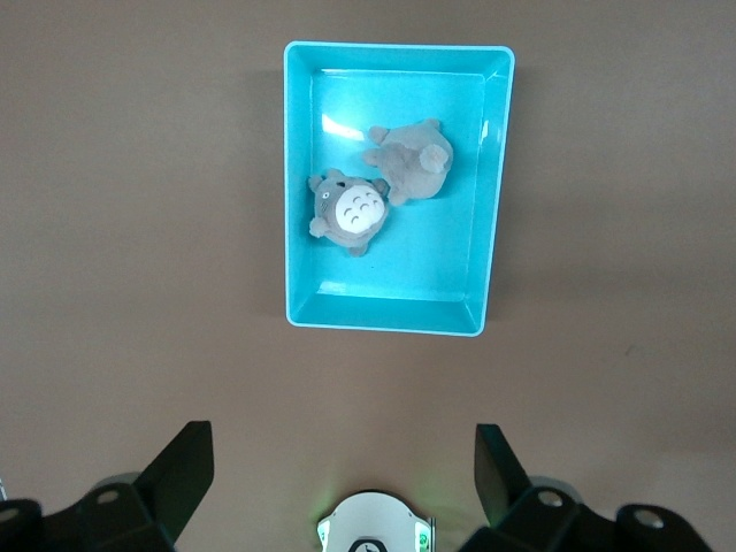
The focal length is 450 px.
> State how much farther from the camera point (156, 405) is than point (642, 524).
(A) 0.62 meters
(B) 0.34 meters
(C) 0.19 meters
(A) 0.62 meters
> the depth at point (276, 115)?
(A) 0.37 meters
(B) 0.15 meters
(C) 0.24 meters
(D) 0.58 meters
(D) 0.58 meters
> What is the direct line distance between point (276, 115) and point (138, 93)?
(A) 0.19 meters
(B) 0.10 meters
(A) 0.19 meters
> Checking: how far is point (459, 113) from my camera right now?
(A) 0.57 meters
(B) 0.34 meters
(A) 0.57 meters
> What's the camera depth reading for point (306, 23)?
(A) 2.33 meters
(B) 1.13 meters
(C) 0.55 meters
(C) 0.55 meters
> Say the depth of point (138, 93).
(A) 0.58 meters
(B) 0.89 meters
(A) 0.58 meters
